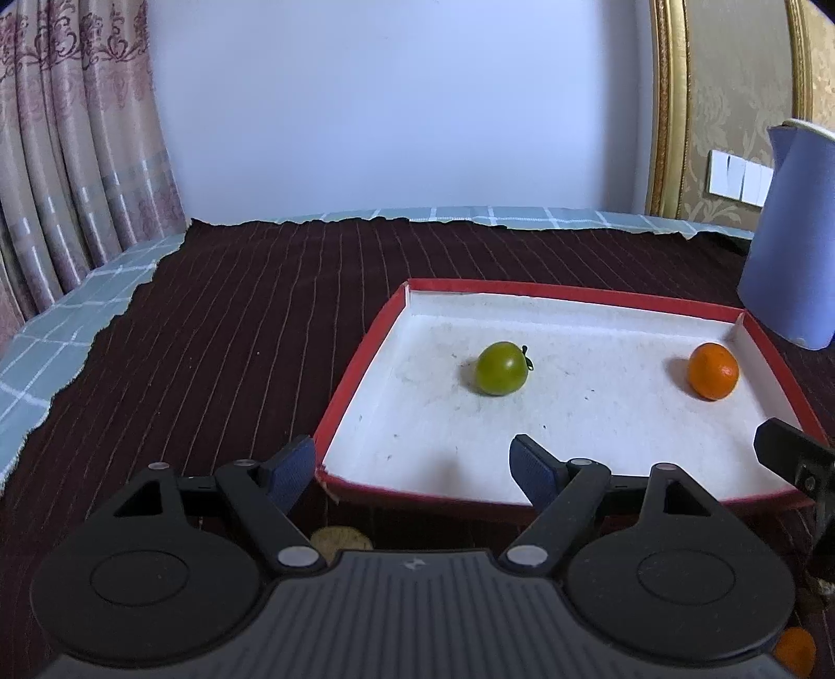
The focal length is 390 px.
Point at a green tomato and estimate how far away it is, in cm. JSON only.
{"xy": [501, 368], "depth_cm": 23.5}
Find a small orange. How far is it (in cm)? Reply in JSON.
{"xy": [713, 371], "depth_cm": 21.0}
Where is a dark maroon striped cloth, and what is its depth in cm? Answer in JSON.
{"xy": [235, 324], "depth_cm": 34.6}
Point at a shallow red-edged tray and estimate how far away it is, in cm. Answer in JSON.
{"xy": [360, 360], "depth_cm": 24.3}
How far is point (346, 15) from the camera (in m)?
0.594
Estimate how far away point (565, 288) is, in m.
0.291
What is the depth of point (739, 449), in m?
0.185
